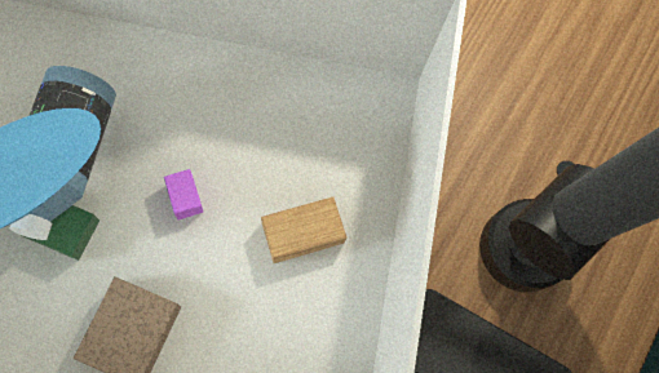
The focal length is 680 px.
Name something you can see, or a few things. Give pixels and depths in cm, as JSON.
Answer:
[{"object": "block", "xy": [184, 194], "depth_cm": 60.4}, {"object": "phone", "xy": [490, 369], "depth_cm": 59.8}]

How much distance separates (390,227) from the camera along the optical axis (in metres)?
0.63

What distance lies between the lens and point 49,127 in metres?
0.54

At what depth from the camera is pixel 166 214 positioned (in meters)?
0.62

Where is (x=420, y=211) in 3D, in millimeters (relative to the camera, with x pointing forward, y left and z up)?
(509, -68, -18)

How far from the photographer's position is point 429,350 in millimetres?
599

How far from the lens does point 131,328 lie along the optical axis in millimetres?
564

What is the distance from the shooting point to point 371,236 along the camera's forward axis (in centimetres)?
63.1

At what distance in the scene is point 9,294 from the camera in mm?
591

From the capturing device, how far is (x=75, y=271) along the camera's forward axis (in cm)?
60.1

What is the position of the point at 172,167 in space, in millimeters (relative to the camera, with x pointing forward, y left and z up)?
(636, 148, 18)
